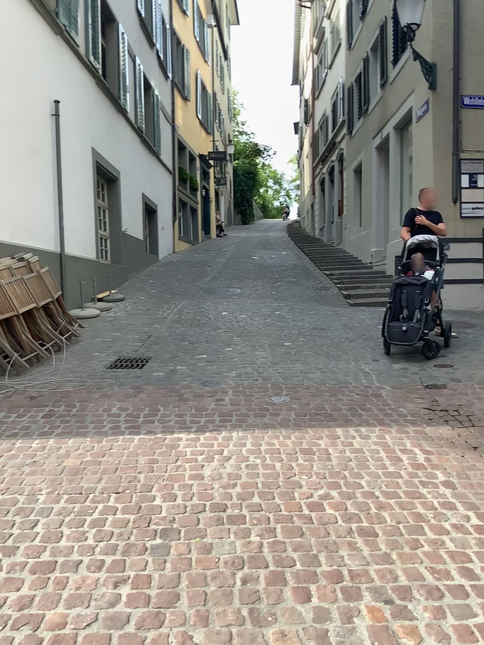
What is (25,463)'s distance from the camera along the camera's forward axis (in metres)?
3.17

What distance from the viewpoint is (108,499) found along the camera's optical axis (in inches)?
109

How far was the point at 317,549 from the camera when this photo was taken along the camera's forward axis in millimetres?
2359

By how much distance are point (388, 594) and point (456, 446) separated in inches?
63.2

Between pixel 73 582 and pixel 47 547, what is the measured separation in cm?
29

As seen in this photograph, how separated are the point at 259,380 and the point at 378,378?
1.09m

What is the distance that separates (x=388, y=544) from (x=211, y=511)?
33.2 inches

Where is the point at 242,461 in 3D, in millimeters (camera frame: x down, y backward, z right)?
(870, -3207, 6)

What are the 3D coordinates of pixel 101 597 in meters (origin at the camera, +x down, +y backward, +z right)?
(1.08, -2.05, -0.54)

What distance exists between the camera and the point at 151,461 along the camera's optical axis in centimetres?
320

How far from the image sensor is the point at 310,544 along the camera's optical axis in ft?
7.86

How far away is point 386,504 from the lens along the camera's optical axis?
8.98 ft

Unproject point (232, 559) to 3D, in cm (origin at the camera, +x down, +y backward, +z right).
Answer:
(104, -229, -4)

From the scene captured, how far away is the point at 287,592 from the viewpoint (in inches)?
82.1

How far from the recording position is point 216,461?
321 cm

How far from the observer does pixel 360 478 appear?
3.00m
